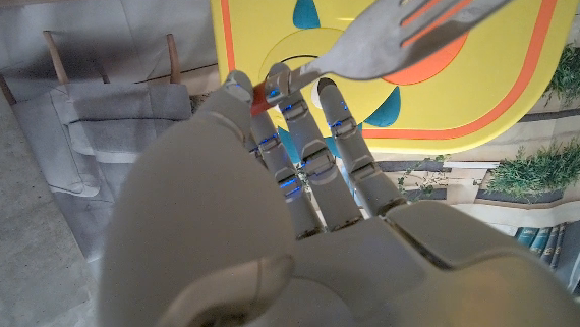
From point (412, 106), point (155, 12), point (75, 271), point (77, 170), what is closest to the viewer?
point (412, 106)

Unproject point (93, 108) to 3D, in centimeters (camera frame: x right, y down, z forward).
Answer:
(-55.7, -14.2, 62.2)

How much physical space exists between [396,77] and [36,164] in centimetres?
101.1

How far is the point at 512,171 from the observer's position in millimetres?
591

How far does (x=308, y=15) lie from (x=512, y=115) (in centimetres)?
28.9

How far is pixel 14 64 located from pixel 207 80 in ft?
1.75

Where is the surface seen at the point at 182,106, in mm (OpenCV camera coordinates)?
(-277, -133, 576)

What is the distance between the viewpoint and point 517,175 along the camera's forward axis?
1.946ft

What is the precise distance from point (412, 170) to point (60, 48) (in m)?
0.98

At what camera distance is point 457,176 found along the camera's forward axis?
2.059ft

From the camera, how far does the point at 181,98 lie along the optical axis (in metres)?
0.57

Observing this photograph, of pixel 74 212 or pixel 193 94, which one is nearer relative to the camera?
pixel 193 94

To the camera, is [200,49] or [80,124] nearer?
[200,49]

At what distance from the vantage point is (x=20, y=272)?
62.3cm

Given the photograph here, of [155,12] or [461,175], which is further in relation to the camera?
[461,175]

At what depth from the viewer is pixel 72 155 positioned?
660 mm

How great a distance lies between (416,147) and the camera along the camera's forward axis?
34.1 centimetres

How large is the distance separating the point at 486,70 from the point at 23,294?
3.884 ft

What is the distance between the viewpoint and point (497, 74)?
29.4cm

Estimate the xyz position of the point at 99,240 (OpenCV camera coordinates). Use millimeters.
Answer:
(-666, 248, 747)

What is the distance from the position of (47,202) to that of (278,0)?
3.000 feet

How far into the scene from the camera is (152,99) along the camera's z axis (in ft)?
2.00

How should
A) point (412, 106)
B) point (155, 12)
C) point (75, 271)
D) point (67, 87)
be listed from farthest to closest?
point (75, 271), point (67, 87), point (155, 12), point (412, 106)
